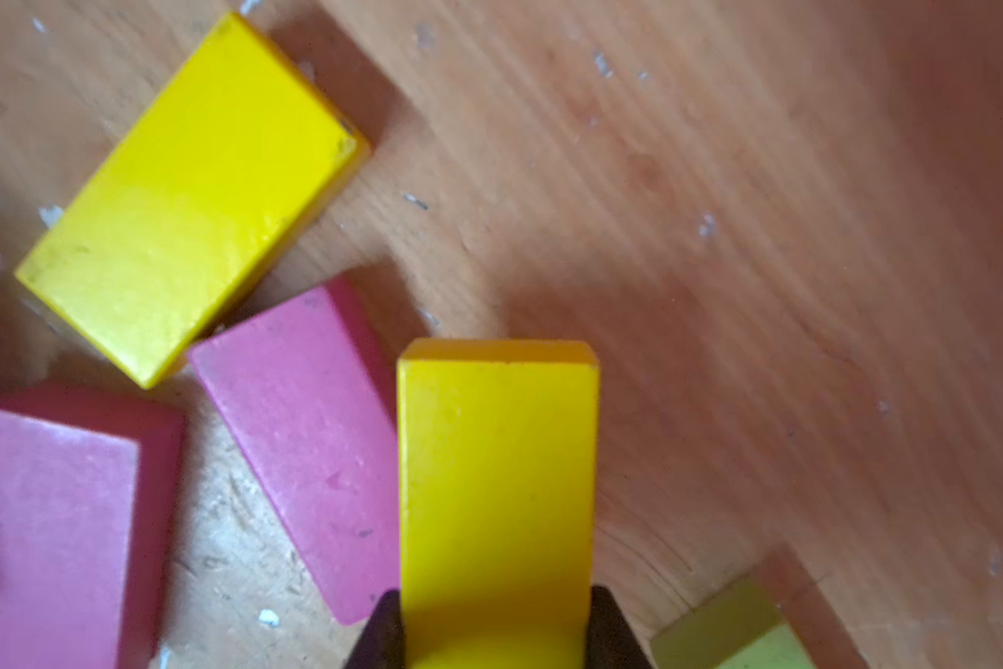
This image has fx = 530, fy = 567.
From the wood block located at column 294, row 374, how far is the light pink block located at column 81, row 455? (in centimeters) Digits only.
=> 4
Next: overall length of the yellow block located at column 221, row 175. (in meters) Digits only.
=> 0.06
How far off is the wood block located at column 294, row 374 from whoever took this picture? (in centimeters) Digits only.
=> 10
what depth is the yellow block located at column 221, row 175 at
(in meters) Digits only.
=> 0.09
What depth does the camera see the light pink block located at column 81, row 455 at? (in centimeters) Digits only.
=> 10
